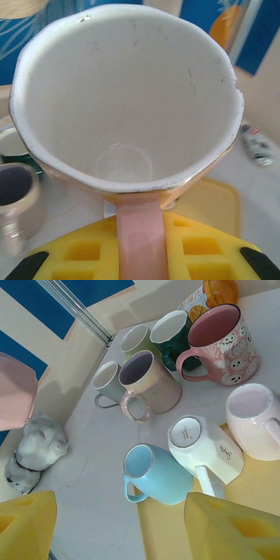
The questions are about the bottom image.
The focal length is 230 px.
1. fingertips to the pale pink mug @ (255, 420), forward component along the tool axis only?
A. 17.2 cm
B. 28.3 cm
A
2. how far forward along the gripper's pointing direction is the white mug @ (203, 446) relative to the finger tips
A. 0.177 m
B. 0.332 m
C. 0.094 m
A
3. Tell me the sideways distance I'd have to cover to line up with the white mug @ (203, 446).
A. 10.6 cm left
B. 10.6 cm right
B
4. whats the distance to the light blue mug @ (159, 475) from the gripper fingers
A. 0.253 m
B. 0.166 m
A
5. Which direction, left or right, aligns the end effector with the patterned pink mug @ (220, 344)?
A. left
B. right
B
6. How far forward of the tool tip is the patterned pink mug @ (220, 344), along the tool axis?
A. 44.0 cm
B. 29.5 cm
B
